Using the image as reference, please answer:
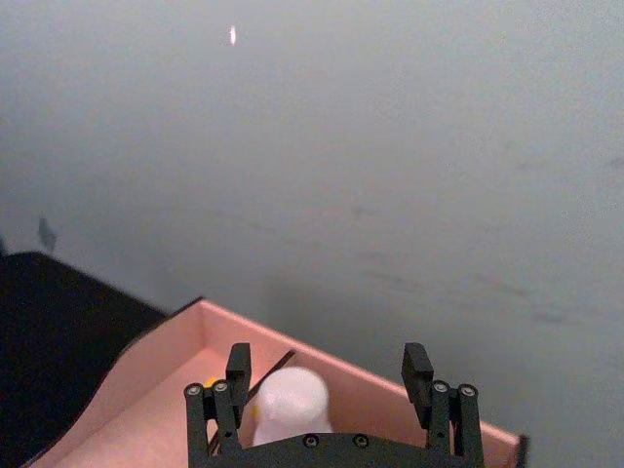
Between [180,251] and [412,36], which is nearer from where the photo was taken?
[412,36]

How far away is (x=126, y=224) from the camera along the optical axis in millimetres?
547

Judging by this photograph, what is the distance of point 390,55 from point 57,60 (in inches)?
17.71

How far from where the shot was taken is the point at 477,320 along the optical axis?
1.044ft

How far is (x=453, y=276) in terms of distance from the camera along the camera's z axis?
315mm

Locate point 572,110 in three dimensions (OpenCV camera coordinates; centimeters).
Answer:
(16.2, -7.6, 23.4)

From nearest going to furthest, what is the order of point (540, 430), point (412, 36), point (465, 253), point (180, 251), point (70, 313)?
1. point (412, 36)
2. point (465, 253)
3. point (540, 430)
4. point (180, 251)
5. point (70, 313)

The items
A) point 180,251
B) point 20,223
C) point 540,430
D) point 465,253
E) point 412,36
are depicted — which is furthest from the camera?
point 20,223

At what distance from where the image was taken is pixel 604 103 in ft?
0.739

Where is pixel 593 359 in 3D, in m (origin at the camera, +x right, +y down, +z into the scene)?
(0.210, 0.093, 0.281)

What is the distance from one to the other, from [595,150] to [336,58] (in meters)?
0.189

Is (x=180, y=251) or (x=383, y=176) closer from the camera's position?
(x=383, y=176)

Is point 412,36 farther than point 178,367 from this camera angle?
No

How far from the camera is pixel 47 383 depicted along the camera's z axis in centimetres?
44.5

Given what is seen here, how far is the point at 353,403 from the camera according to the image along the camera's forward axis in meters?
0.289

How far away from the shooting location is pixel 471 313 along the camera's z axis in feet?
1.047

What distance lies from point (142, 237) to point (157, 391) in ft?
0.875

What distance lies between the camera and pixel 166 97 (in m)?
0.412

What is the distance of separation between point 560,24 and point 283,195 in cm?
24.7

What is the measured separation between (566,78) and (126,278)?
0.605 m

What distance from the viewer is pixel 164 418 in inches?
11.93

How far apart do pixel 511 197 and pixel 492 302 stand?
0.290ft

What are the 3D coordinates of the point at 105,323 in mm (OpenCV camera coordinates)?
(-291, 127, 546)
